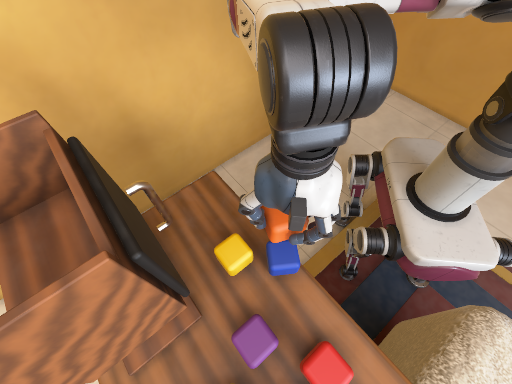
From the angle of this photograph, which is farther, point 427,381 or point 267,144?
point 267,144

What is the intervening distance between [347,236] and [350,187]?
21.2 cm

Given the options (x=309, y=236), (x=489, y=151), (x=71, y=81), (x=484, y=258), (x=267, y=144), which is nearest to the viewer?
(x=309, y=236)

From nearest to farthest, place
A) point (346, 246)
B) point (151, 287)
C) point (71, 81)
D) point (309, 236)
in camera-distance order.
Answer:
point (151, 287)
point (309, 236)
point (71, 81)
point (346, 246)

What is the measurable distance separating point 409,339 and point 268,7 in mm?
881

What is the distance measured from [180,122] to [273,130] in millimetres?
1144

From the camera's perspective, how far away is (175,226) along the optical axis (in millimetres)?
557

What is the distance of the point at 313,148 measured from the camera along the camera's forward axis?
0.198 metres

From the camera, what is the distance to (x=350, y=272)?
1178 millimetres

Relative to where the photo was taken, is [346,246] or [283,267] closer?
[283,267]

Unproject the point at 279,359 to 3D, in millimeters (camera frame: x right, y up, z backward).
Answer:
(39, -281, -417)

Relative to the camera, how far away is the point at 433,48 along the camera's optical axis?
5.499 ft

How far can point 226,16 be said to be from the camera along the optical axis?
1.031 meters

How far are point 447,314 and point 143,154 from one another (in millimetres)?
1291

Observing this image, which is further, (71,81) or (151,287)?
(71,81)

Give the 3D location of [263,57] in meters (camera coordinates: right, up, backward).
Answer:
(0.005, 0.081, -0.150)

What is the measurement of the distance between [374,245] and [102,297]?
2.643 feet

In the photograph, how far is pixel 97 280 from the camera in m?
0.186

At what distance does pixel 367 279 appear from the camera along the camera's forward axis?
1.197 meters

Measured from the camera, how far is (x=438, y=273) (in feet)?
2.531

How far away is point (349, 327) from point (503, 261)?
0.717m

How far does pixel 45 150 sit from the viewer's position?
11.82 inches

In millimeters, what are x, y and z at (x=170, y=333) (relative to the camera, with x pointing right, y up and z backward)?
(-149, -247, -433)
